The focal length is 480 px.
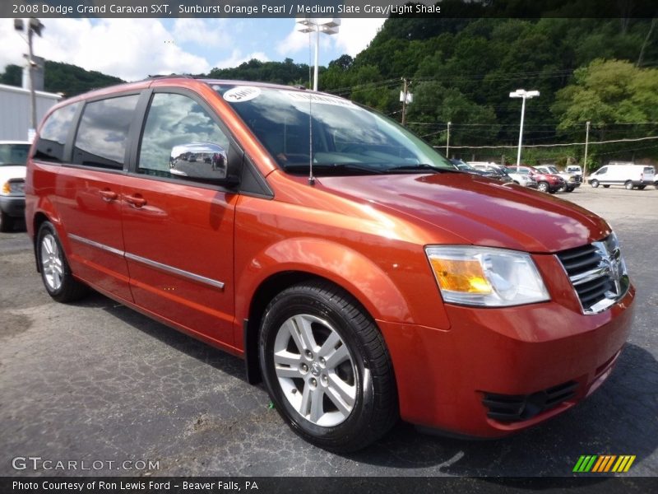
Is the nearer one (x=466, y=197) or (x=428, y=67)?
(x=466, y=197)

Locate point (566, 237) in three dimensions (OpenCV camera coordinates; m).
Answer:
(1.01, -0.04, 2.06)

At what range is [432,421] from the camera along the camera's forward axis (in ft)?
6.32

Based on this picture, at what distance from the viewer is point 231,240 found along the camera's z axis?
246 cm

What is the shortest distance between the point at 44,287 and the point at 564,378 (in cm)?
482

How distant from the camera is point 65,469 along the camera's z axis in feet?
6.90

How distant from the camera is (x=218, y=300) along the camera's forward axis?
103 inches

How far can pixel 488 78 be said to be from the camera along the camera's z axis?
7125cm

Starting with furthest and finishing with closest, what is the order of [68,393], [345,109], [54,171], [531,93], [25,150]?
[531,93] > [25,150] > [54,171] > [345,109] > [68,393]

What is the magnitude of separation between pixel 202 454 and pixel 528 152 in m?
69.1

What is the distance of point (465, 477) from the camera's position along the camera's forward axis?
2.08 m

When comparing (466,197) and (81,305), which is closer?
(466,197)

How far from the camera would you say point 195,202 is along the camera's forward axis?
103 inches

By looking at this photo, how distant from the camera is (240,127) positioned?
2.56 m

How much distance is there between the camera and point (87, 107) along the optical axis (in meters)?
3.88

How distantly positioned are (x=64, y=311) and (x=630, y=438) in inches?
164

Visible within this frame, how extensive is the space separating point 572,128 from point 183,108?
221 feet

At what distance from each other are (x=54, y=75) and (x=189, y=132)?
942 inches

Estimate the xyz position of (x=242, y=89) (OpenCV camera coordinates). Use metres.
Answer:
(-0.52, -0.95, 2.91)

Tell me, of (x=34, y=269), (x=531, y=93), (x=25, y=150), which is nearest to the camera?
(x=34, y=269)

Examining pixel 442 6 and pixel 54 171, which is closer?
pixel 54 171

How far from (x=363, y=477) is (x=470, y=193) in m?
1.40

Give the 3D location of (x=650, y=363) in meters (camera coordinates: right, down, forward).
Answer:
(2.12, 0.77, 3.20)
